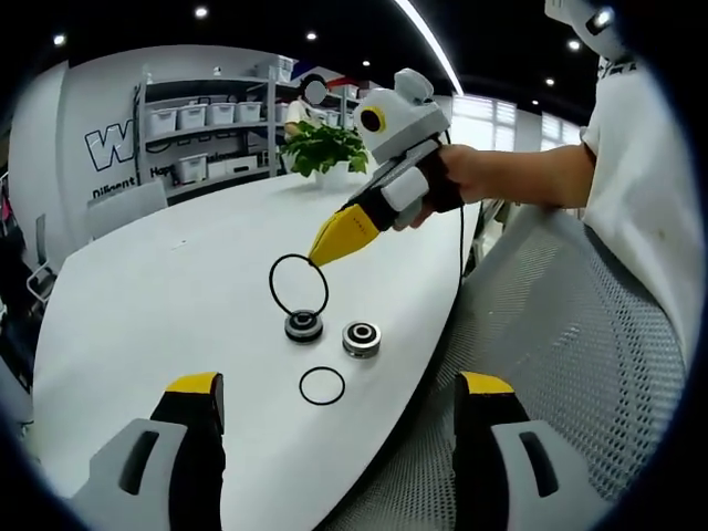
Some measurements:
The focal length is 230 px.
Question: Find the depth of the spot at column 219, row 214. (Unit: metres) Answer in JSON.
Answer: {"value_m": 0.68}

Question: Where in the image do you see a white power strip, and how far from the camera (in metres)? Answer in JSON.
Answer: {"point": null, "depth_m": null}

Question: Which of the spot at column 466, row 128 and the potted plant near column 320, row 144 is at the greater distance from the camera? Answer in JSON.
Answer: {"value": "spot at column 466, row 128"}

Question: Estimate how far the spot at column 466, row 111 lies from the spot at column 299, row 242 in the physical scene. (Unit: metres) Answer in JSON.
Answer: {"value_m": 6.01}

